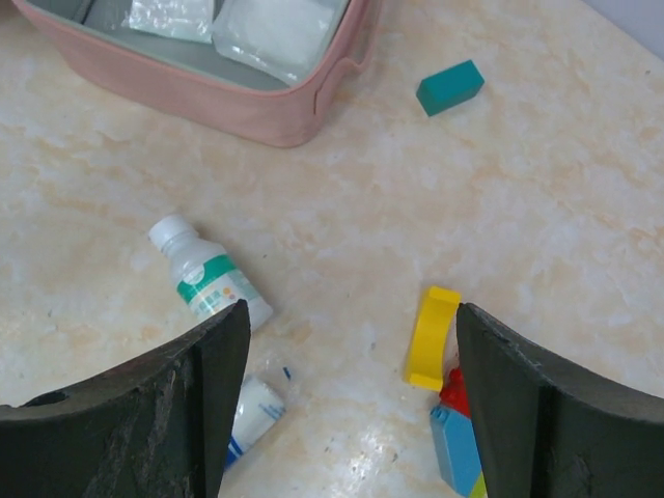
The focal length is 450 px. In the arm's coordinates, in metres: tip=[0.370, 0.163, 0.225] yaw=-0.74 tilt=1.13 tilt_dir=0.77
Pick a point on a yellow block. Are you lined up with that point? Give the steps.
Yellow block: pixel (423, 370)
Where the gripper would land, going straight down: (318, 346)
Offset right in the image ≈ 0.078 m
Offset up in the image ≈ -0.018 m
Image right, in the arm's axes = (cos(yaw), sin(yaw)) = (cos(-0.74), sin(-0.74)) = (0.738, -0.674)
Image up, in the arm's axes = (-sin(yaw), cos(yaw)) = (0.674, 0.738)
Move = offset right × image right + offset up × image up = 0.078 × (0.738, -0.674) + (-0.018) × (0.674, 0.738) = (0.045, -0.066) m
New position = tip + move = (0.370, 0.163) + (0.045, -0.066) = (0.415, 0.097) m
Length of the move = √(0.045² + (-0.066)²) = 0.080 m
Lined up (within 0.02 m)? 0.080 ≥ 0.02, so no
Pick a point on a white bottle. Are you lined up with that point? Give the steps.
White bottle: pixel (213, 284)
Where the gripper would land, going straight down: (318, 346)
Offset right in the image ≈ -0.075 m
Offset up in the image ≈ 0.037 m
Image right, in the arm's axes = (cos(yaw), sin(yaw)) = (cos(-0.74), sin(-0.74)) = (0.738, -0.674)
Image up, in the arm's axes = (-sin(yaw), cos(yaw)) = (0.674, 0.738)
Move = offset right × image right + offset up × image up = -0.075 × (0.738, -0.674) + 0.037 × (0.674, 0.738) = (-0.030, 0.078) m
New position = tip + move = (0.370, 0.163) + (-0.030, 0.078) = (0.340, 0.241) m
Length of the move = √((-0.030)² + 0.078²) = 0.084 m
Lined up (within 0.02 m)? 0.084 ≥ 0.02, so no
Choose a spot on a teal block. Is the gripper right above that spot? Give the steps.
Teal block: pixel (450, 87)
Where the gripper would land, going straight down: (318, 346)
Offset right in the image ≈ 0.102 m
Offset up in the image ≈ 0.213 m
Image right, in the arm's axes = (cos(yaw), sin(yaw)) = (cos(-0.74), sin(-0.74)) = (0.738, -0.674)
Image up, in the arm's axes = (-sin(yaw), cos(yaw)) = (0.674, 0.738)
Move = offset right × image right + offset up × image up = 0.102 × (0.738, -0.674) + 0.213 × (0.674, 0.738) = (0.219, 0.088) m
New position = tip + move = (0.370, 0.163) + (0.219, 0.088) = (0.589, 0.251) m
Length of the move = √(0.219² + 0.088²) = 0.236 m
Lined up (within 0.02 m)? 0.236 ≥ 0.02, so no
